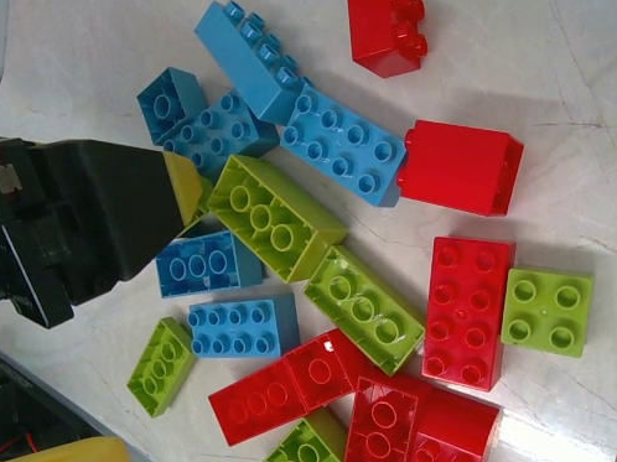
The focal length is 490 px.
After swapping the positions of the blue lego seen at 172,100 and the blue brick seen at 337,141 in an editor, which side of the blue brick seen at 337,141 is the blue lego seen at 172,100 on, right or left? right
Would pulling the blue lego seen at 172,100 to the right bring it closer to the centre of the photo? yes
